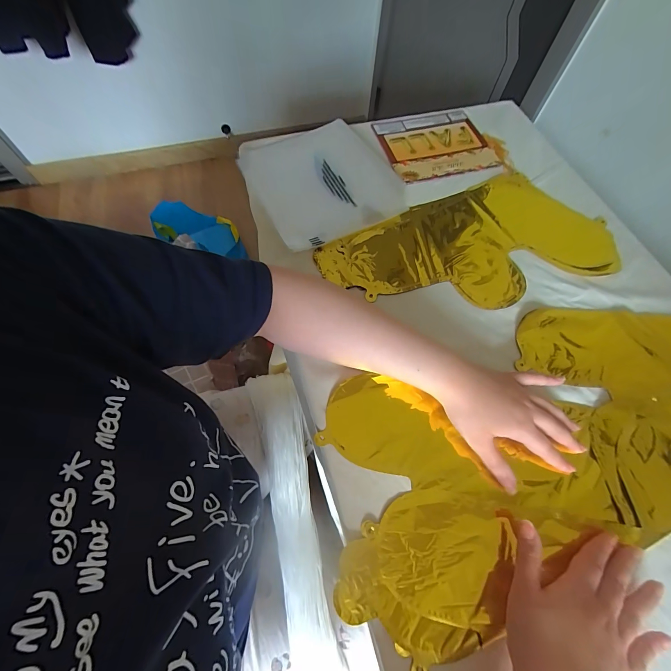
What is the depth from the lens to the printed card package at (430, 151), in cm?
57.9
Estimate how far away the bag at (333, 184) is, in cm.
51.9
